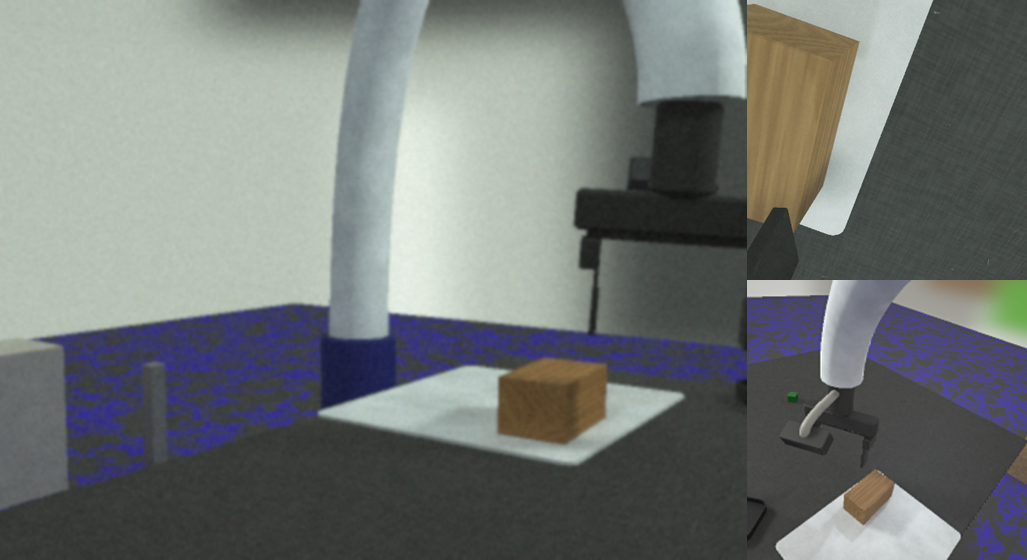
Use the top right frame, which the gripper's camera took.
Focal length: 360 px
**Question:** Depth estimate for the block near [764, 109], please.
**Answer:** Roughly 6.2 inches.

**Question:** Find which of the spot at [789, 63] and the spot at [887, 221] lies farther from the camera.
**Answer:** The spot at [887, 221].

**Question:** I'm checking: the spot at [848, 214] further than 12 inches from the camera?
**Answer:** No.

**Question:** The spot at [820, 146] — depth?
**Answer:** Roughly 6.9 inches.

